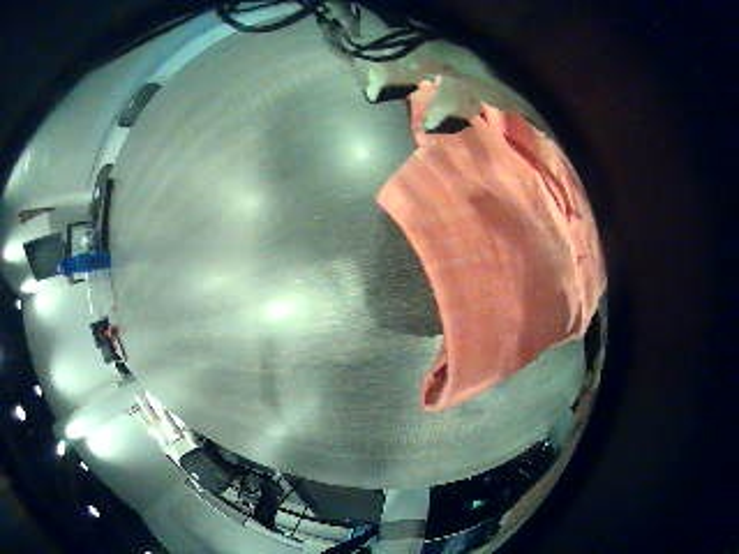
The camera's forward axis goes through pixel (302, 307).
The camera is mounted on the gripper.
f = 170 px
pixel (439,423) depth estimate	11 cm
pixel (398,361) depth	12 cm
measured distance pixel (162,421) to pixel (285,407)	259 cm
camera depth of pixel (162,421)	155 cm
